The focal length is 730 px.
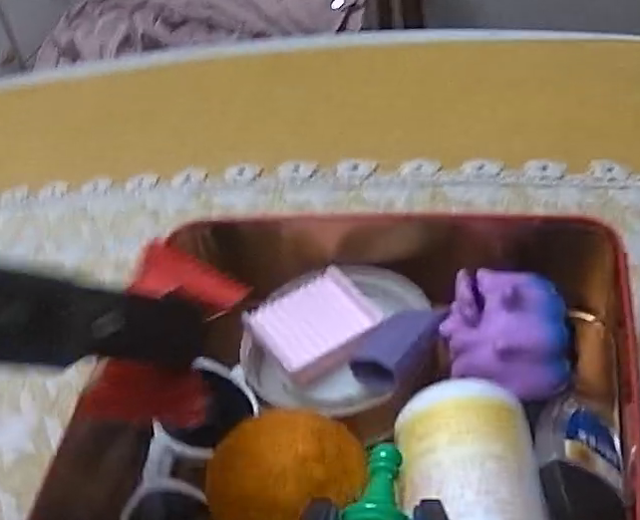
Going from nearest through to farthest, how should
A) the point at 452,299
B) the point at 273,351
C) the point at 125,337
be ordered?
the point at 125,337 → the point at 273,351 → the point at 452,299

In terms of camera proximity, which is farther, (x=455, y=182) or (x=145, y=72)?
(x=145, y=72)

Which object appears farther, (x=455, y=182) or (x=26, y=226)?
(x=26, y=226)

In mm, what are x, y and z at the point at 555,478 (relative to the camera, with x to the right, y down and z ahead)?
(72, 66, 212)

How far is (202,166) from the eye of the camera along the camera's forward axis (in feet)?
1.53

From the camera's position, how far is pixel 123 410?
0.19m

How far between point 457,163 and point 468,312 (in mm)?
178

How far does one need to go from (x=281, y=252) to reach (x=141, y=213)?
0.16 m

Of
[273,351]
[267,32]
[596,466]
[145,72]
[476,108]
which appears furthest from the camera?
[267,32]

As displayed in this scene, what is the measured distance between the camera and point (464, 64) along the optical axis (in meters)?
0.50

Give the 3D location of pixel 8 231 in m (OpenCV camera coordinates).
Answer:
(-0.208, -0.023, 0.467)

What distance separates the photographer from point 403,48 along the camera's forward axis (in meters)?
0.54

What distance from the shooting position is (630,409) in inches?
8.26

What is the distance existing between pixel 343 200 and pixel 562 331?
0.19 m

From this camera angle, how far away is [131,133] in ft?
1.72

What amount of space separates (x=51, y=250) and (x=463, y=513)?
0.32 metres

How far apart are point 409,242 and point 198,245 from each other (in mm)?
90

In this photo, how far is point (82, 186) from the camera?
485mm

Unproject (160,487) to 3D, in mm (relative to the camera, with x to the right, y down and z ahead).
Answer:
(-58, 80, 252)

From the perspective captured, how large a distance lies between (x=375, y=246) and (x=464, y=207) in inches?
3.82

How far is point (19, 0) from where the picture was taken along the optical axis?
106.2cm

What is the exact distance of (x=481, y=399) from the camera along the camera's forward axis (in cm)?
22.9

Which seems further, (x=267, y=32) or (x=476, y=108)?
(x=267, y=32)
